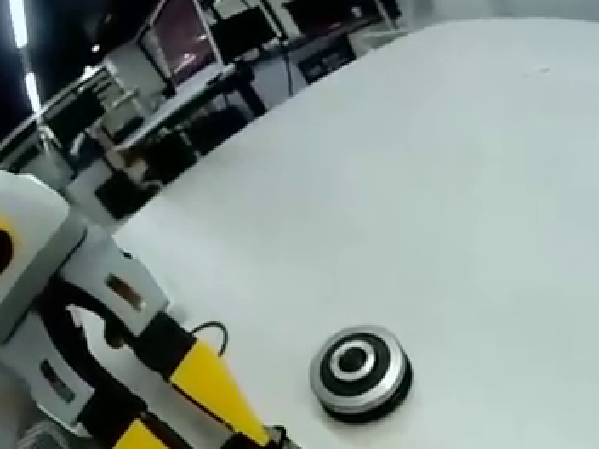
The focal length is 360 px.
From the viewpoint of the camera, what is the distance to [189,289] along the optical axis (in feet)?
0.912

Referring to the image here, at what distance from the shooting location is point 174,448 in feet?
0.368

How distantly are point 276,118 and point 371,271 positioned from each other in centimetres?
45.1

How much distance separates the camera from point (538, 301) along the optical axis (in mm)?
143

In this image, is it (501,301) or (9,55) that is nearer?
(501,301)

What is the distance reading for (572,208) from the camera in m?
0.178

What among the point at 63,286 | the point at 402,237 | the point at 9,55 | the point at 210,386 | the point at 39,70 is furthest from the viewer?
the point at 39,70

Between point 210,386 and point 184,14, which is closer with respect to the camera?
point 210,386

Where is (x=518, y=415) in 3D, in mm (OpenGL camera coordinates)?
(88, -69, -107)

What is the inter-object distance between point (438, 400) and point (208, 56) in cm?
71.6

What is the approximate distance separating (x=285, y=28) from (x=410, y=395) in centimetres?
417.9

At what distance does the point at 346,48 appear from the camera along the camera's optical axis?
6.853ft

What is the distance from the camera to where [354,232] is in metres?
0.246

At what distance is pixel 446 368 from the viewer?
0.139 m

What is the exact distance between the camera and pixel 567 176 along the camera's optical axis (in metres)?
0.201

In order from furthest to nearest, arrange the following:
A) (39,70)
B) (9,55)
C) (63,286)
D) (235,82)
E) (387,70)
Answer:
(39,70) > (9,55) > (235,82) > (387,70) > (63,286)

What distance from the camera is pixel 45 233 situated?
0.411 feet

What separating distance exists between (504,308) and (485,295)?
13 mm

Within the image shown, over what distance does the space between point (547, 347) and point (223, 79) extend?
0.686 meters

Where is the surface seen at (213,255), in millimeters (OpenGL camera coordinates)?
(-74, -26, -303)

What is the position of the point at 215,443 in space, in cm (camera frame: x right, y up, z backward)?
(-4.1, -10.8, -15.2)

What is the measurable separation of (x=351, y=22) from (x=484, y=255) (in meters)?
2.312

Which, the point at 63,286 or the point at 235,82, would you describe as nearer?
the point at 63,286
